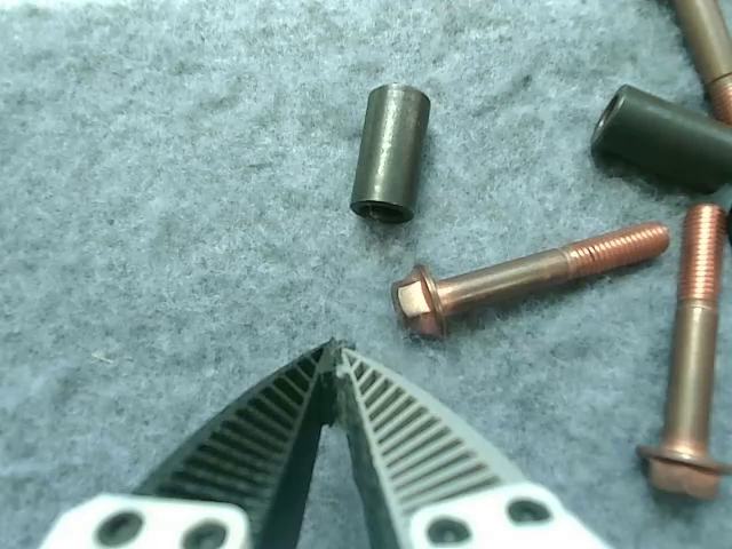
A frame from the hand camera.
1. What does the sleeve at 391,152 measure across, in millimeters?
17 millimeters.
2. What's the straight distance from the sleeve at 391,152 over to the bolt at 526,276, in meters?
0.048 meters.
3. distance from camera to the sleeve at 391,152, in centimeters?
13.6 centimeters.
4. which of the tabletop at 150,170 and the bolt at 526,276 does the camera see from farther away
The tabletop.
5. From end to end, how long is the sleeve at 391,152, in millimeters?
37 millimeters.
